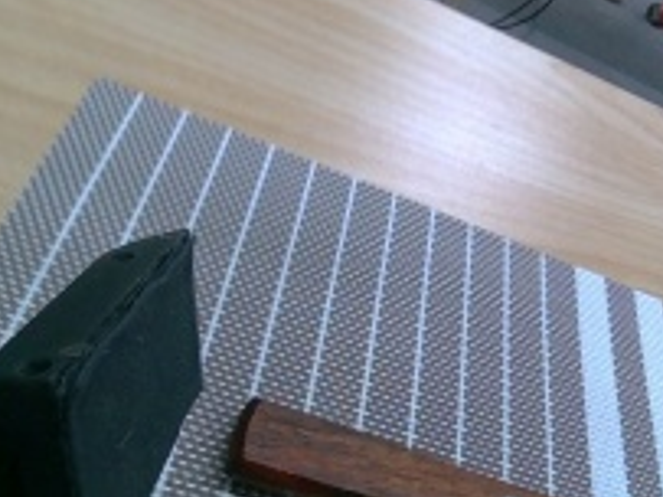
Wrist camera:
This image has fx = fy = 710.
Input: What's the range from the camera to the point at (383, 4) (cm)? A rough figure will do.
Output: About 27 cm.
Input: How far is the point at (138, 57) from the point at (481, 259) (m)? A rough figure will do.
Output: Roughly 0.12 m.
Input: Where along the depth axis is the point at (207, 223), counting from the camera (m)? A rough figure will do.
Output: It's roughly 0.18 m from the lens.
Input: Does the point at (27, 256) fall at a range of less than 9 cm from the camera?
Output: No.
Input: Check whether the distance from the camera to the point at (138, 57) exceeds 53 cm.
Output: No.
